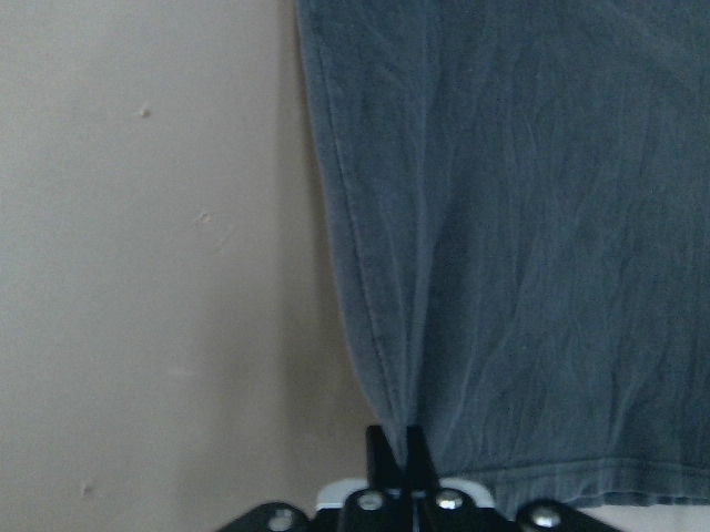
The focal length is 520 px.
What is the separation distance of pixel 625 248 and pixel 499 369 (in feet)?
0.289

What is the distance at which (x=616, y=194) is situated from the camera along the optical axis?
0.235m

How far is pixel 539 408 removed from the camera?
7.77 inches

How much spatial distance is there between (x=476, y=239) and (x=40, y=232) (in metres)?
0.153

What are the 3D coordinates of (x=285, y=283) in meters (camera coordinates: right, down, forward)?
(-0.026, 0.005, 0.190)

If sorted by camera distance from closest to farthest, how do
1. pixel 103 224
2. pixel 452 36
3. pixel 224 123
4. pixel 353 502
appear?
pixel 353 502 < pixel 103 224 < pixel 224 123 < pixel 452 36

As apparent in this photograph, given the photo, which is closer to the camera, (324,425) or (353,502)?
(353,502)

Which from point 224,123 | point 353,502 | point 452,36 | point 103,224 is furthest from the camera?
point 452,36

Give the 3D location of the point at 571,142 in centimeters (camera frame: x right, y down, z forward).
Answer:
(9.8, -5.7, 23.3)

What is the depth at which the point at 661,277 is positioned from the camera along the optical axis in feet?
0.765

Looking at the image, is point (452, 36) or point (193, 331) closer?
point (193, 331)

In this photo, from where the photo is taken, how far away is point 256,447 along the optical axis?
0.575 feet

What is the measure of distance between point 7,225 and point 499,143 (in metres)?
0.184

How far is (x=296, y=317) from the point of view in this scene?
0.189m

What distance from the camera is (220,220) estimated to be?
18.5 cm

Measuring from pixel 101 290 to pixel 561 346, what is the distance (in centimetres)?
17.2

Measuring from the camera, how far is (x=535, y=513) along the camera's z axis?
3.90 inches

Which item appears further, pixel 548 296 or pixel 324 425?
pixel 548 296

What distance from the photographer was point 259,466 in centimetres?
17.4

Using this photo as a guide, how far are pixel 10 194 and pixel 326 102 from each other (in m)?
0.108

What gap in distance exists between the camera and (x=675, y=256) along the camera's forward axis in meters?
0.236

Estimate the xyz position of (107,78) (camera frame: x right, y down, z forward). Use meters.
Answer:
(-0.086, -0.066, 0.178)
